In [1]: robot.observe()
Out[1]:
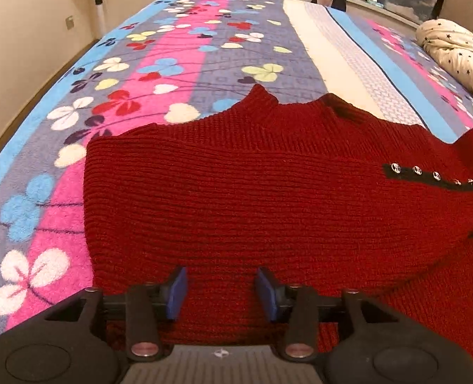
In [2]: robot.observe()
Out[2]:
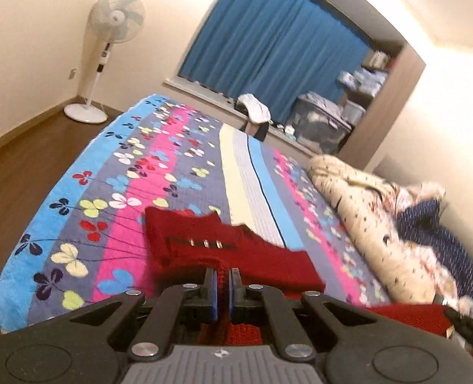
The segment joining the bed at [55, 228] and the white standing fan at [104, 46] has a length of 1997 millimeters.
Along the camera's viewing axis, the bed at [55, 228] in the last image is 410 millimeters out.
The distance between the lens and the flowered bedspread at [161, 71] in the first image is 366 millimeters.
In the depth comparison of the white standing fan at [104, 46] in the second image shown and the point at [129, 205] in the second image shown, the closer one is the point at [129, 205] in the second image shown.
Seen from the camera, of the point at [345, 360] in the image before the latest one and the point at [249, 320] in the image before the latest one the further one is the point at [249, 320] in the image before the latest one.
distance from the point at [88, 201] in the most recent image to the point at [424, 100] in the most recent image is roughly 3105 millimeters
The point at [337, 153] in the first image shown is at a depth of 237 millimeters.
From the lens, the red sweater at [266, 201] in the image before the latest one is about 187 millimeters away.
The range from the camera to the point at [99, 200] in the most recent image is 546 millimeters.
